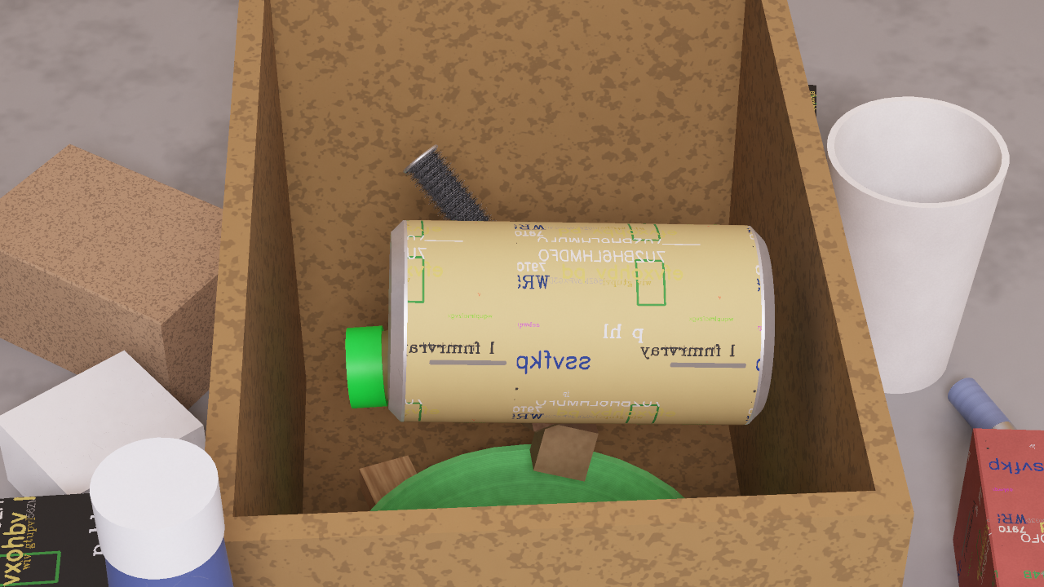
Now find how far the cup at (915, 240) is from the can at (579, 323). Answer: About 25 cm.
Now find how far the box at (110, 271) is from the cube at (564, 450). Answer: About 22 cm.
Now find how far the spot at pixel (629, 135) is from the spot at pixel (837, 161). Answer: About 9 cm.
